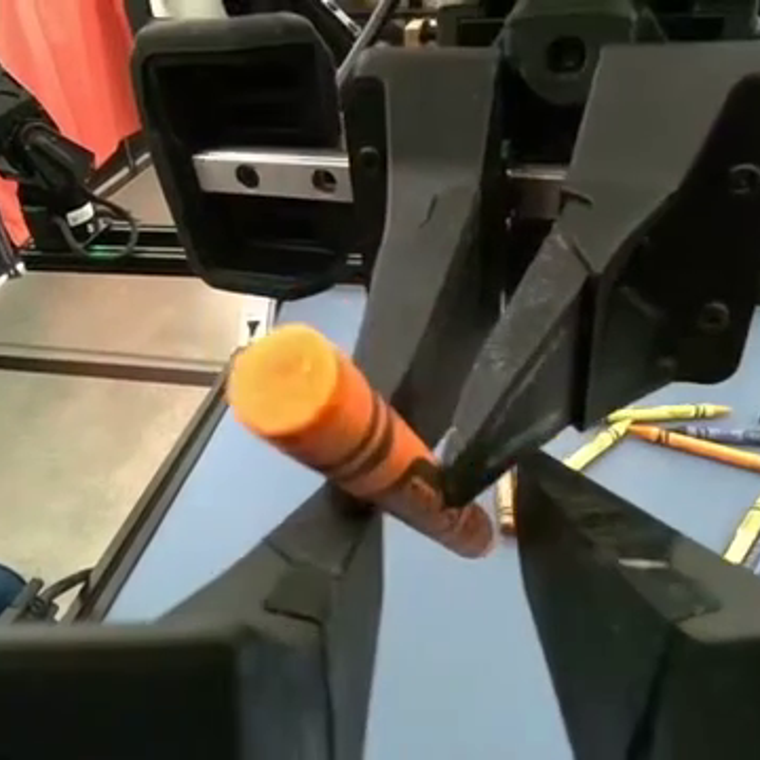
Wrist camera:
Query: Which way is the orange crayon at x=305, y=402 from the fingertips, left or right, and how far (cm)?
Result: left: 1.6 cm
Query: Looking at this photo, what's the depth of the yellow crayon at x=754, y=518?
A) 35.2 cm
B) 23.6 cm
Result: A
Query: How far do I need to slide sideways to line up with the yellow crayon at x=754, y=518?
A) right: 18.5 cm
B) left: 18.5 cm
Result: A
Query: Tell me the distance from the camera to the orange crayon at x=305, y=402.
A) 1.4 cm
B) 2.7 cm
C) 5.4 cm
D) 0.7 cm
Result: C
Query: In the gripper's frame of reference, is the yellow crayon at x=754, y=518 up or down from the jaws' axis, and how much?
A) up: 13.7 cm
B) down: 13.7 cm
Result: B
